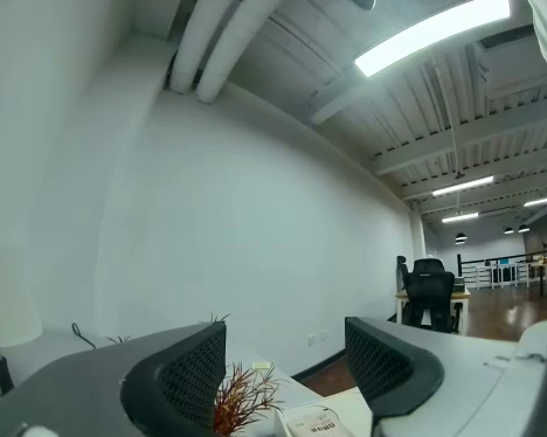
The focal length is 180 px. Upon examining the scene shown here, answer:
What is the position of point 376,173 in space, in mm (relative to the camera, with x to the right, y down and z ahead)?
(1844, -825, 2840)

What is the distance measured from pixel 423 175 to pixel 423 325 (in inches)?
137.69

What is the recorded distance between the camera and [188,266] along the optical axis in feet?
3.23

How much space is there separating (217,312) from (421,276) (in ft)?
5.82

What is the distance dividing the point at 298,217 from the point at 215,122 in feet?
3.53

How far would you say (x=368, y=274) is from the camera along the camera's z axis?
2221 mm

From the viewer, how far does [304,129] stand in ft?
6.15

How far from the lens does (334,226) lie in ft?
6.23

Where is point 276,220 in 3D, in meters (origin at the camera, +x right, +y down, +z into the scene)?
(0.024, 0.014, 1.440)

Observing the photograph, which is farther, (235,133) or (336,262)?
(336,262)

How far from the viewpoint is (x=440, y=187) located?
3.05 meters

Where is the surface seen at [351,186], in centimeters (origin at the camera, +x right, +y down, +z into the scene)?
(108.6, -45.9, 232.9)

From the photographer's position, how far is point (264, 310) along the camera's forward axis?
1201 millimetres

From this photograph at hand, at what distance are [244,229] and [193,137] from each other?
772mm

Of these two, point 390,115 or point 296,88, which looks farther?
point 390,115

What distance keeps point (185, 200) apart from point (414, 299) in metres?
2.18

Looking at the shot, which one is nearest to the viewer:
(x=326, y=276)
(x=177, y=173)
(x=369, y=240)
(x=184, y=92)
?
(x=177, y=173)

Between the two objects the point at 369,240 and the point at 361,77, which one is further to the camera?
the point at 369,240

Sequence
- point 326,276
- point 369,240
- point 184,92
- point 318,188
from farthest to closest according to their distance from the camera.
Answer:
point 369,240 > point 318,188 > point 326,276 > point 184,92

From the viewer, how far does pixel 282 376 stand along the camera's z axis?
17.37 inches

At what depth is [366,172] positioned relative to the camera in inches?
105.03

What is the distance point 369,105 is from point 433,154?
1.33 metres

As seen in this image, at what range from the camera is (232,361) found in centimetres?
54.1
